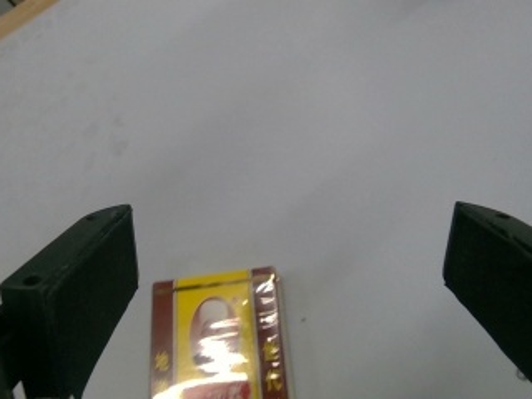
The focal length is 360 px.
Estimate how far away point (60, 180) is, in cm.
23.8
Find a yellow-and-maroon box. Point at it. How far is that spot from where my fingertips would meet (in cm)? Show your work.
Where the fingertips would meet: at (284, 223), depth ~ 11.4 cm
Yellow-and-maroon box: at (216, 358), depth ~ 15.1 cm
Ahead = object depth - fingertip depth = 15.1 - 11.4 = 3.7 cm
Right of the fingertips ~ -2.5 cm
Down from the fingertips ~ 5.9 cm
Total distance = sqrt(ahead**2 + right**2 + down**2) = sqrt(3.7**2 + (-2.5)**2 + 5.9**2) = 7.4 cm
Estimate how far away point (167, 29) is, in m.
0.274
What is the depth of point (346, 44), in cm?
23.4
